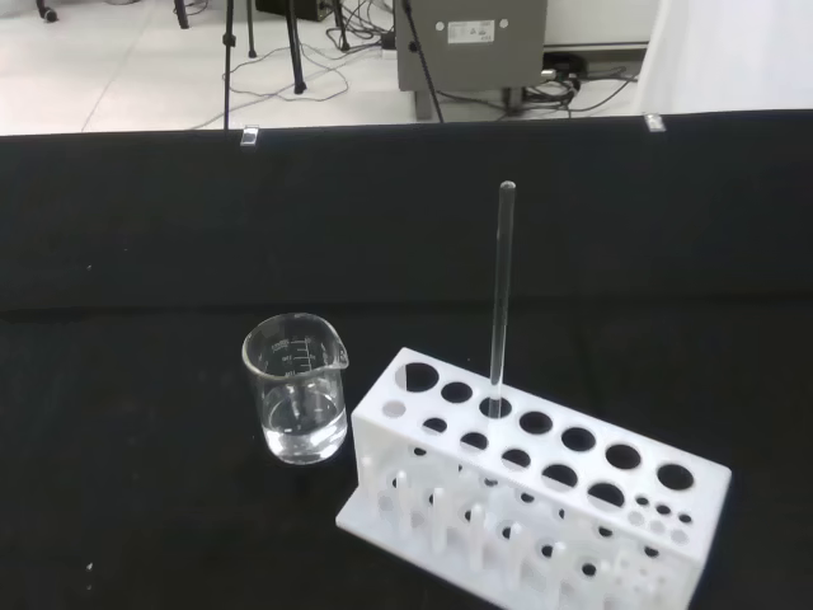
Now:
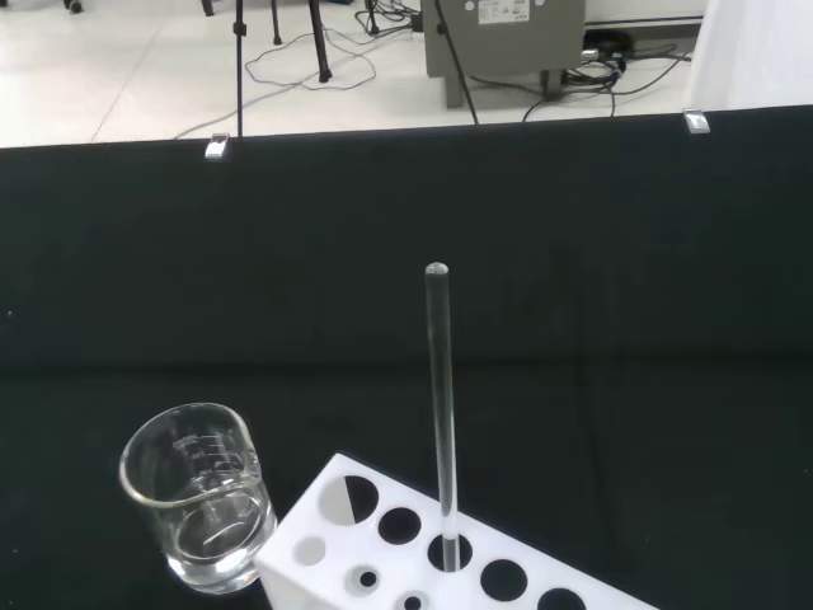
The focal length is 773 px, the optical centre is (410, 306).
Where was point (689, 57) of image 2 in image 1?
[636, 79]
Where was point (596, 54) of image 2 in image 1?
[553, 74]
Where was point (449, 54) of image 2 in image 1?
[421, 69]
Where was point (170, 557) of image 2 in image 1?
[269, 431]
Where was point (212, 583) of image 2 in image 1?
[301, 452]
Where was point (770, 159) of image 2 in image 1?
[715, 153]
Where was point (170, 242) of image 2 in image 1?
[222, 212]
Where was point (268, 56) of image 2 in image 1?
[244, 68]
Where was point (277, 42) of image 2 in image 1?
[252, 55]
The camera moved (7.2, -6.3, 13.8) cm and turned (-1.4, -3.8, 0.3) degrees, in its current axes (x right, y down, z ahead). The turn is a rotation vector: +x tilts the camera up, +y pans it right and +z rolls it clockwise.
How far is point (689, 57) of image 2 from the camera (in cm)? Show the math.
Match in image 1: (636, 79)
Lens distortion: small
Corrected for the turn = (636, 79) rotated by (1.4, 3.8, -0.3) degrees = (694, 52)
Shift in x = 694 - 689 = 5 px, too small to triangulate
Depth ≈ 256.4 cm
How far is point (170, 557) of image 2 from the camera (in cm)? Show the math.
Match in image 1: (269, 431)
Lens distortion: small
Corrected for the turn = (269, 431) rotated by (1.4, 3.8, -0.3) degrees = (322, 411)
Shift in x = 322 - 170 = 152 px
Pixels from centre = 322 - 410 = -88 px
Depth = (focal length × move right - pixels from centre × move ahead) / shift = (773 × 7.2 - (-88) × 13.8) / 152 = (5565.6 - (-1214.4)) / 152 = 6780 / 152 = 44.6 cm
